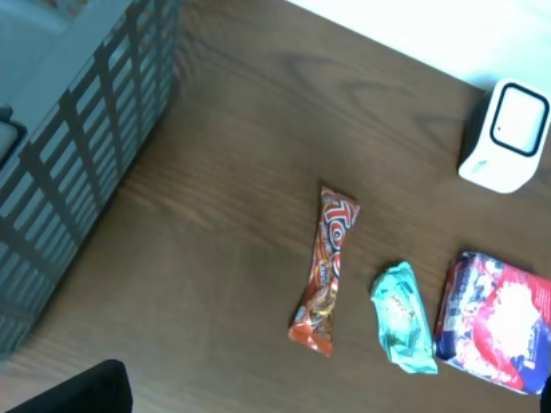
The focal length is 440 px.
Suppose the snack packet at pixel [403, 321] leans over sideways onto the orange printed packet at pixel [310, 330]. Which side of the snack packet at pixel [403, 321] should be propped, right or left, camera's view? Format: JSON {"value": "left"}
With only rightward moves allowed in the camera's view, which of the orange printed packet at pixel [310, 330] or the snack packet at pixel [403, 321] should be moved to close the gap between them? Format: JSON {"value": "the orange printed packet"}
